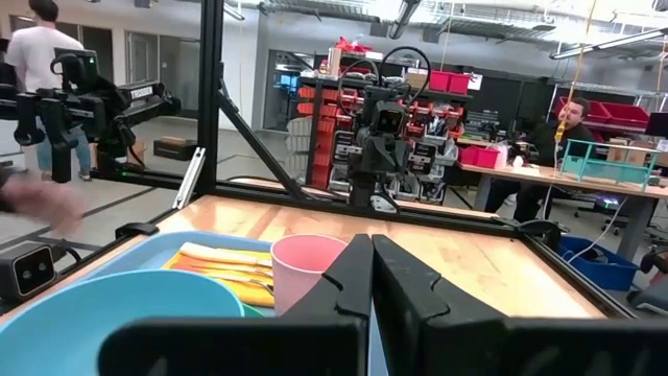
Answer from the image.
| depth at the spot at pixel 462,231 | 0.8 metres |
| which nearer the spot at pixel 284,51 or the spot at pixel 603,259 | the spot at pixel 603,259 |
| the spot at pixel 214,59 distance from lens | 0.7 metres |
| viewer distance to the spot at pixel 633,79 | 4.3 metres |
